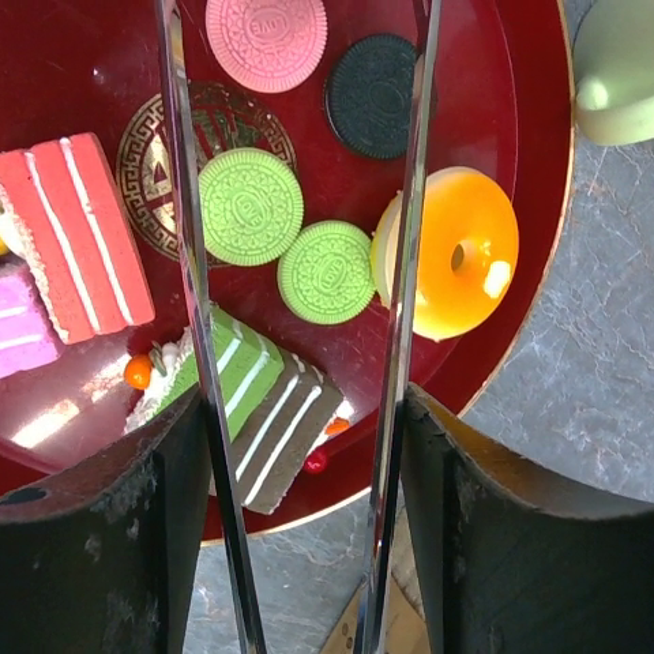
- If a sheet were pulled sideways across the picture so it covered the orange iced donut at [469, 241] before the pink macaron at [266, 41], which side would it come from, right or left?
- Right.
- Which of the pink macaron at [266, 41] or the orange iced donut at [469, 241] sits with a smaller gap to the image's upper border?
- The pink macaron.
- If the orange iced donut at [469, 241] drifted to the right in the image, would it gain clearance from the pink macaron at [266, 41]?
- Yes.
